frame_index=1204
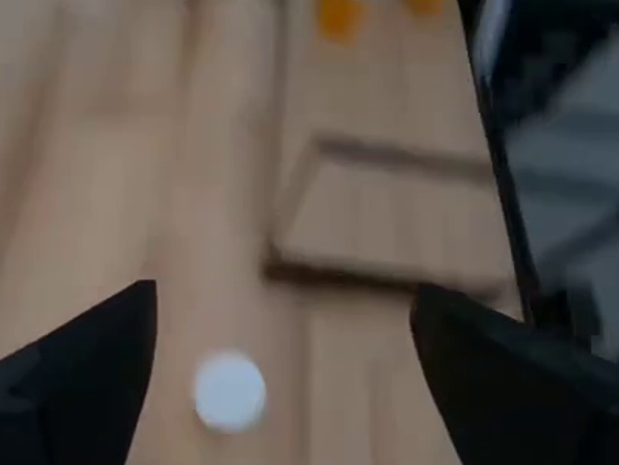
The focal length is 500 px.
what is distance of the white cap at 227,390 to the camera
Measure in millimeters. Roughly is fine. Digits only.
311
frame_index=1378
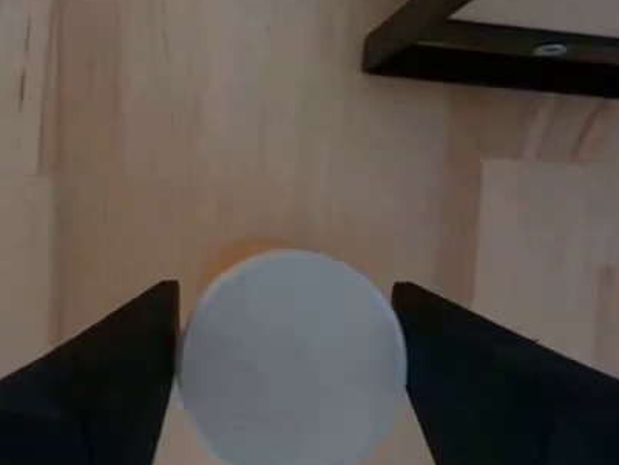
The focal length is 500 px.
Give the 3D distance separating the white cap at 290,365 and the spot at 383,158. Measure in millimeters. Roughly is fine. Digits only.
92
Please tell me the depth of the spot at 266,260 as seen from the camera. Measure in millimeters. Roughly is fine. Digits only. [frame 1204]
431
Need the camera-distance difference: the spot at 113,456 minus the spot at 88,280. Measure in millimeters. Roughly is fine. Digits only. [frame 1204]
-304
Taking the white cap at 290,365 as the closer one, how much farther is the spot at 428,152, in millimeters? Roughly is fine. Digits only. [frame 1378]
76
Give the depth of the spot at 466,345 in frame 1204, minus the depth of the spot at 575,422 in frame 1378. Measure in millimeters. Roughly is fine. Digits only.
28
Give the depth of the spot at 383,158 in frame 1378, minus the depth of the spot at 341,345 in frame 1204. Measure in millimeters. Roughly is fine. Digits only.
-246
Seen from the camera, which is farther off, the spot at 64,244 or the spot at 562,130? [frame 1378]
spot at 562,130
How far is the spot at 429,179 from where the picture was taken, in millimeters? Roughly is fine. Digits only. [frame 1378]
172
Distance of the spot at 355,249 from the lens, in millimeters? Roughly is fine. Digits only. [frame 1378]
168
